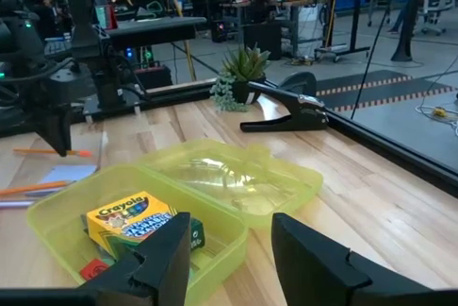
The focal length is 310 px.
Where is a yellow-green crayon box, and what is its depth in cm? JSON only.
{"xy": [125, 221], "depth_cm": 29.9}
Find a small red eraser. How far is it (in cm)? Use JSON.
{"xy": [89, 269], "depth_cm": 27.4}
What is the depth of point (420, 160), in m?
0.371
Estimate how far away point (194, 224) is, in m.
0.285
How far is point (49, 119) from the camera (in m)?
0.455
